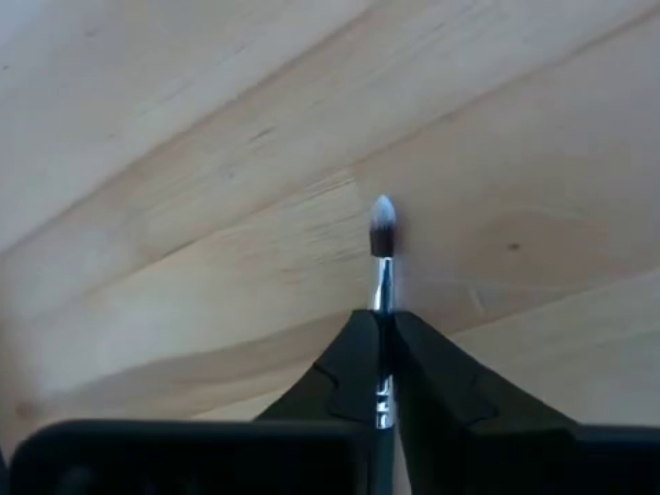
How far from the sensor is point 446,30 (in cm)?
10.8

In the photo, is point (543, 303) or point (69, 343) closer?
point (543, 303)

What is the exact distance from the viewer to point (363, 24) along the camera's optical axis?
0.378 feet

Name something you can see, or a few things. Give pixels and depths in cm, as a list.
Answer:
- small brush [381, 255]: 11.3 cm

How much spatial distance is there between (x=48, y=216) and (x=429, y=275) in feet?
0.452

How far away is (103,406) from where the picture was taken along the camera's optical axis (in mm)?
158

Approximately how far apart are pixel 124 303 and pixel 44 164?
0.060m

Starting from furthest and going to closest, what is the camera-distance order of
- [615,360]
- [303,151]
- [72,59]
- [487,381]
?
[72,59]
[303,151]
[615,360]
[487,381]

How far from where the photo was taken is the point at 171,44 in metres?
0.137

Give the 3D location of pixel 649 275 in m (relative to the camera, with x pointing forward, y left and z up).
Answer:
(0.097, -0.070, -0.006)

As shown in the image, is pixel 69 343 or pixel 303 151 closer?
pixel 303 151

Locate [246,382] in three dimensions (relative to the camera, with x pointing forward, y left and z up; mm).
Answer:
(136, 26, -42)

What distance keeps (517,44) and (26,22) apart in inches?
6.49

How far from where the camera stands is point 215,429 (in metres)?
0.035

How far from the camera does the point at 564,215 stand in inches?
4.01

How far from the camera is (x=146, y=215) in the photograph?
14.5cm

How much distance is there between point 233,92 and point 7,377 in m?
0.148

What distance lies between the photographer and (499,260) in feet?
0.353
